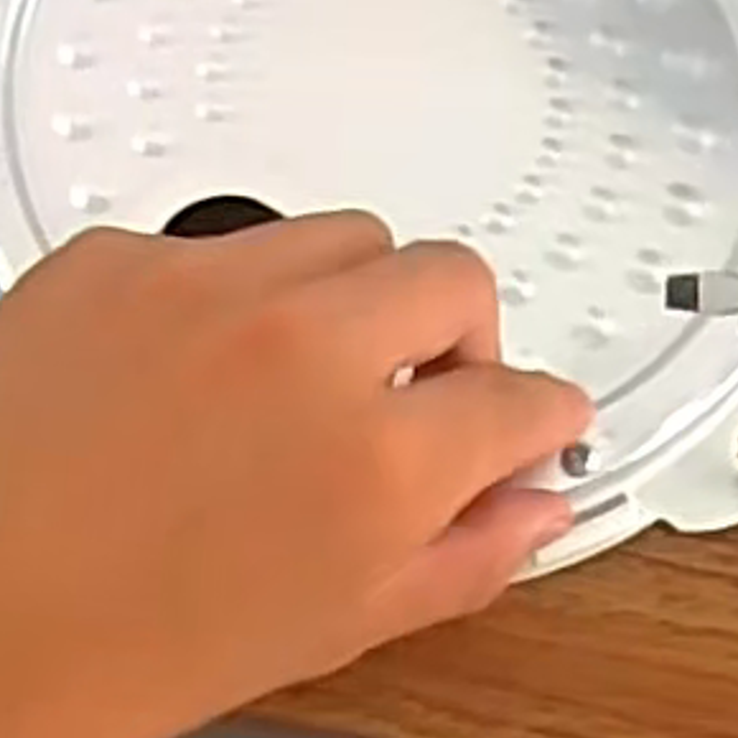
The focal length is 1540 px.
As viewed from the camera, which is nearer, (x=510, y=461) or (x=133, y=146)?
(x=510, y=461)

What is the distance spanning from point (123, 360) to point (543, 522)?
0.303 ft

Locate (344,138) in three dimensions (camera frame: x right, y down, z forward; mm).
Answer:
(-5, -49, 326)

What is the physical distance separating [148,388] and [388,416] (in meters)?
0.036

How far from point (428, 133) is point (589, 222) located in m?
0.038

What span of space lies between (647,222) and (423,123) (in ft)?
0.169

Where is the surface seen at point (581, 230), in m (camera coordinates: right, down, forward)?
(0.044, -0.029, 0.328)

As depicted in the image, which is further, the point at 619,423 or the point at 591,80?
the point at 591,80

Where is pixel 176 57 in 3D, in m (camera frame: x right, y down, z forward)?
(-0.041, -0.068, 0.328)

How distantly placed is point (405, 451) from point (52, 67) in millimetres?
140

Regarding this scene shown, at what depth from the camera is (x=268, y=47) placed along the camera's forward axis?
33.1 cm

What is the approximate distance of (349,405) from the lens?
9.07 inches

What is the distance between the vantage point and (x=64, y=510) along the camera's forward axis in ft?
0.737

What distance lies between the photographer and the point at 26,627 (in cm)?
22.0

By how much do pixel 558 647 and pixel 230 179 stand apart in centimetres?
11.4

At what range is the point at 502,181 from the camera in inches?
12.93

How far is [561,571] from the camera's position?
1.034 ft

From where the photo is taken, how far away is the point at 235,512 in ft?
0.740

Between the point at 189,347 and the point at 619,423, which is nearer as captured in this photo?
the point at 189,347

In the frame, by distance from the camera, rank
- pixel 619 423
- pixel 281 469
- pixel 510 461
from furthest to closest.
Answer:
pixel 619 423 → pixel 510 461 → pixel 281 469

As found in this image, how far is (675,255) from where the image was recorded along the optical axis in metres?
0.329

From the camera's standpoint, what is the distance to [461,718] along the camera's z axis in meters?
0.305

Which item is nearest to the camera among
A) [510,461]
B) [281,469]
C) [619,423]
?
[281,469]
